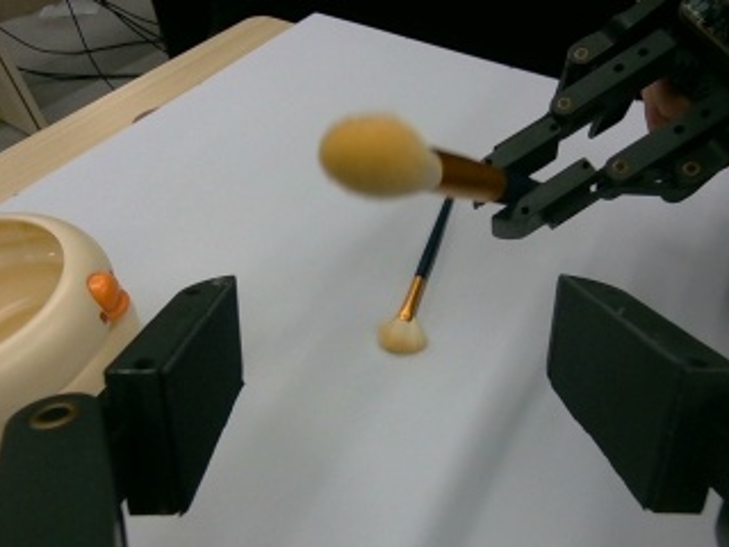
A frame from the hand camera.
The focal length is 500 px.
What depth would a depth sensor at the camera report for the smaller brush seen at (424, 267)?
About 33 cm
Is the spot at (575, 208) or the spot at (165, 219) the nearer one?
The spot at (575, 208)
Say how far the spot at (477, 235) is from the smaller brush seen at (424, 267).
About 6 cm
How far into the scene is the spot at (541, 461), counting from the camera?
About 25 cm
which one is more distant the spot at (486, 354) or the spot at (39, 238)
The spot at (486, 354)
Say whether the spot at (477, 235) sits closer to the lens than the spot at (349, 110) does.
Yes
